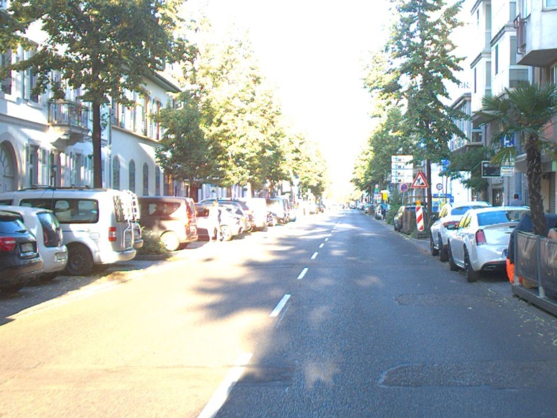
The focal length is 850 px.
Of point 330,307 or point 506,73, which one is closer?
point 330,307

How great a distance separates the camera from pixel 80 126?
3929 centimetres

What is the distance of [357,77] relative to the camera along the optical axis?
128ft

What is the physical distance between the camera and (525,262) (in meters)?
13.6

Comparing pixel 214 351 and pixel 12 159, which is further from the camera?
pixel 12 159

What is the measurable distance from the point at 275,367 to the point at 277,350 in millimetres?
944

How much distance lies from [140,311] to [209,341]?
3.46m

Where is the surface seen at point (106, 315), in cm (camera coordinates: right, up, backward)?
(-249, -147, -1274)

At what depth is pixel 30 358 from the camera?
29.8 feet

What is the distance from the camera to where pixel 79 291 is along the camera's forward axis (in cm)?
1633

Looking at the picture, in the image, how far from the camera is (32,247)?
15.2 m

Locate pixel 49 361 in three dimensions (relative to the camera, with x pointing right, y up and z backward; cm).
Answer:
(-230, -147, -894)

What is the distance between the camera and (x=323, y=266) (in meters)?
20.9

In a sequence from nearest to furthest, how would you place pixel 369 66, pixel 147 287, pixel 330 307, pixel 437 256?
pixel 330 307
pixel 147 287
pixel 437 256
pixel 369 66

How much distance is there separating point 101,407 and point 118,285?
11.3m

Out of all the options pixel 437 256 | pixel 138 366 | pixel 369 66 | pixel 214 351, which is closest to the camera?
pixel 138 366

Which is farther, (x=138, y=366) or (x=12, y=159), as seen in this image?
(x=12, y=159)

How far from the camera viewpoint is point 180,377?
7867 millimetres

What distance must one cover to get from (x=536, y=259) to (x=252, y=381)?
6902mm

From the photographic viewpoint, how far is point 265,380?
301 inches

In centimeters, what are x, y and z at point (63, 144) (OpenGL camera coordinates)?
(-899, 258, -3689)

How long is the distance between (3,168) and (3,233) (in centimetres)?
1801

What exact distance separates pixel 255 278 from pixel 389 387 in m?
11.0
